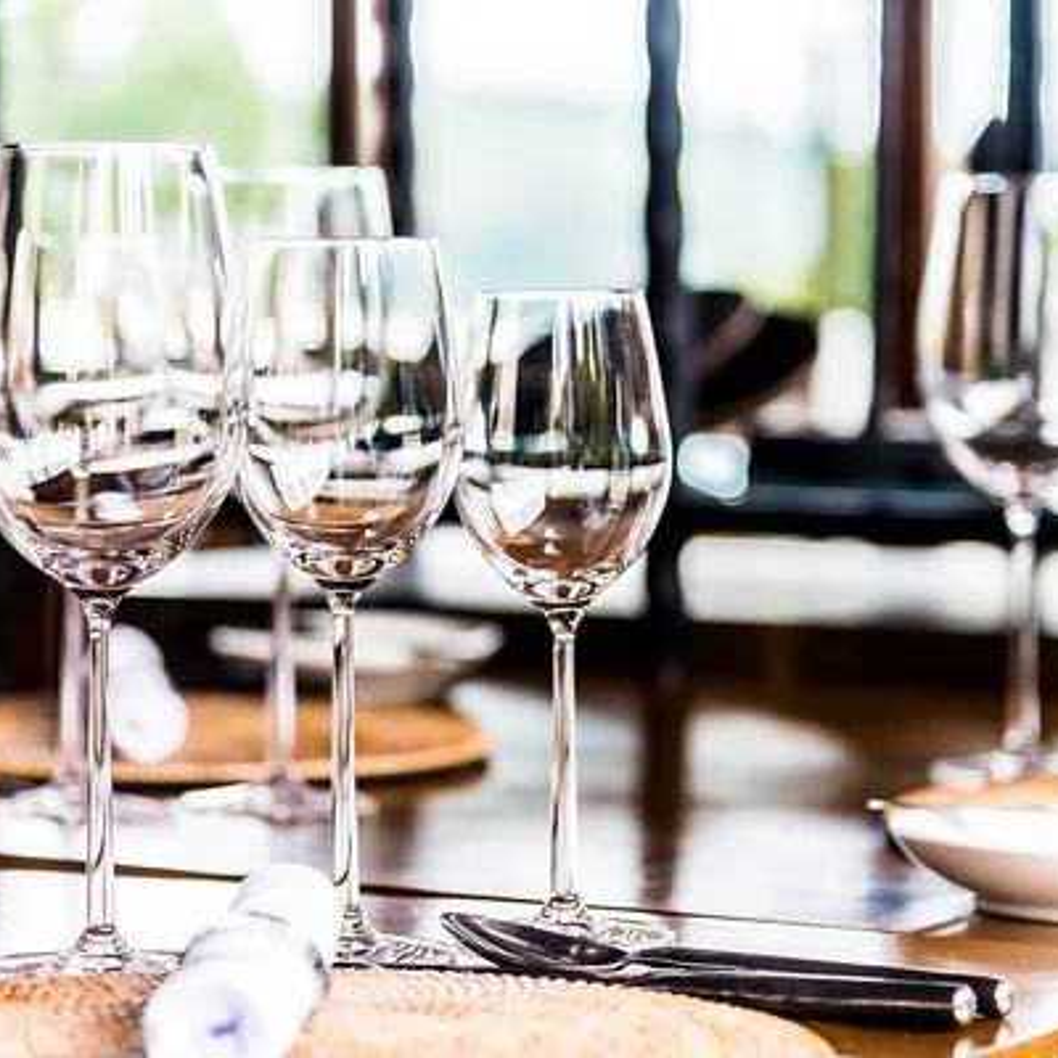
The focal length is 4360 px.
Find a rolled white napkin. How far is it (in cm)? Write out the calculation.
Pixel: (144, 699)
Edges: (125, 625), (154, 763)
Size in the image = √((154 - 125)² + (763 - 625)²) = 141 px
Physical size ≈ 5.5 cm
Distance from the camera = focal length × physical size / size in the image = 4360 × 5.5 / 141 = 170.1 cm
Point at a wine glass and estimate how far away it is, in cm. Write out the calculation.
Pixel: (99, 406)
Edges: (91, 144), (91, 969)
Size in the image = 969 - 144 = 825 px
Physical size ≈ 22.9 cm
Distance from the camera = focal length × physical size / size in the image = 4360 × 22.9 / 825 = 121.0 cm
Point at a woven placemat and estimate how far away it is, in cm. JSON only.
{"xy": [194, 763], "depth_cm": 170.9}
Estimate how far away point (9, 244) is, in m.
1.207
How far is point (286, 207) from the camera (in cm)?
165.1
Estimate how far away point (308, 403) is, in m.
1.235
